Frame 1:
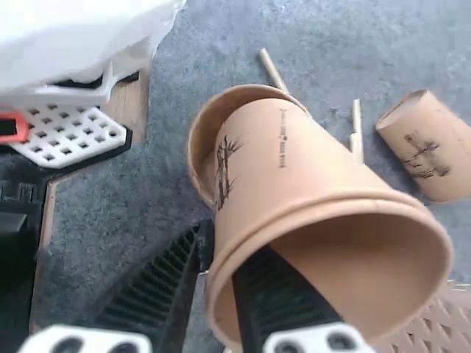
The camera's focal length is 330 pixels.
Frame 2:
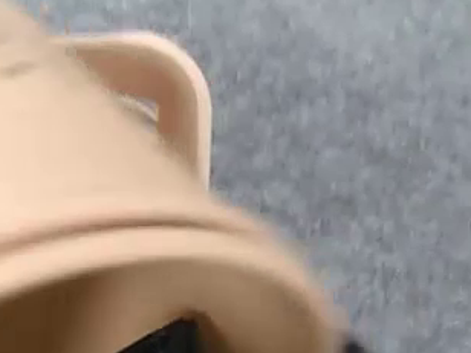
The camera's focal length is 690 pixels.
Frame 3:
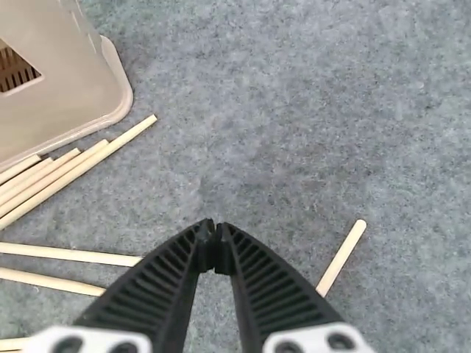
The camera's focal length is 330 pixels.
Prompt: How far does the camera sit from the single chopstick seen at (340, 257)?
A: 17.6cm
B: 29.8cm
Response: A

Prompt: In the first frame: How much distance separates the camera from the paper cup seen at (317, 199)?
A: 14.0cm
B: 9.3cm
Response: B

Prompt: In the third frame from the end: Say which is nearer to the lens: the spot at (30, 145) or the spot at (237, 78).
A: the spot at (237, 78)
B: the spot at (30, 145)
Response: B

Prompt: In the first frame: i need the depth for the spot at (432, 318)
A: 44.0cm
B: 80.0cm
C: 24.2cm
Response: C

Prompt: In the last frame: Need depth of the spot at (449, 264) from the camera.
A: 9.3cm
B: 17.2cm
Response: B

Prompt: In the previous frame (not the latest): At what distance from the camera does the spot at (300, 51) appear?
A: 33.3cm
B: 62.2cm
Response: A

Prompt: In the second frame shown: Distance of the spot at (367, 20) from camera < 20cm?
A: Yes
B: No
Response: B

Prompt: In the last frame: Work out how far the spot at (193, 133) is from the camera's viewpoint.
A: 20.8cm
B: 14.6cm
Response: A

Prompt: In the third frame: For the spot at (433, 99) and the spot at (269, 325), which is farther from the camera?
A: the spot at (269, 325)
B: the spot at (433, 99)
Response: B

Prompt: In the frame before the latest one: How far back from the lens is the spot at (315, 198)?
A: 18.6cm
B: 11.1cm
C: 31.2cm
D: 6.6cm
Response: C

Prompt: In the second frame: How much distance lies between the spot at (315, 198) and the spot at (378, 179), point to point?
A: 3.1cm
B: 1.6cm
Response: A

